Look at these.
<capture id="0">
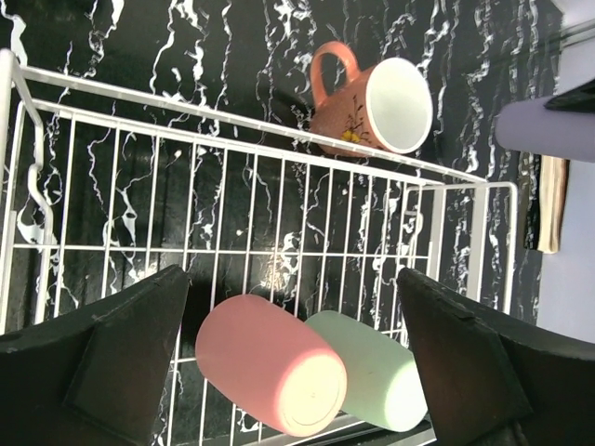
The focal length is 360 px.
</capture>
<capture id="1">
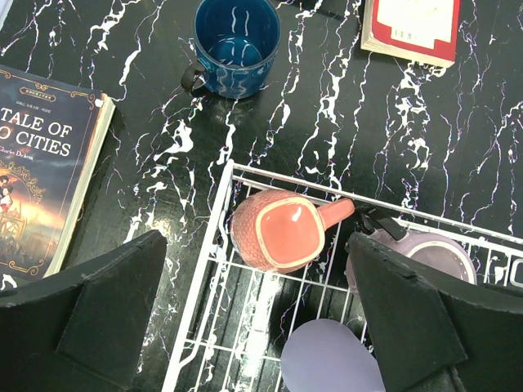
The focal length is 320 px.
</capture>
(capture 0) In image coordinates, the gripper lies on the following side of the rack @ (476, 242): left.
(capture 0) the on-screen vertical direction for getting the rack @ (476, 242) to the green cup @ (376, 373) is down
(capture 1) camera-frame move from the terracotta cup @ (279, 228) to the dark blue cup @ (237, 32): 0.042 m to the left, 0.218 m up and 0.139 m forward
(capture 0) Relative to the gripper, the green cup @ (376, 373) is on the right.
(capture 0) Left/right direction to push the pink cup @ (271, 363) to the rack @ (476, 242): right.
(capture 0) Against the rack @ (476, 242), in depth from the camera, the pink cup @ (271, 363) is closer.
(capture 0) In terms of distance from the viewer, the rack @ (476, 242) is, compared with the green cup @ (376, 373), farther.
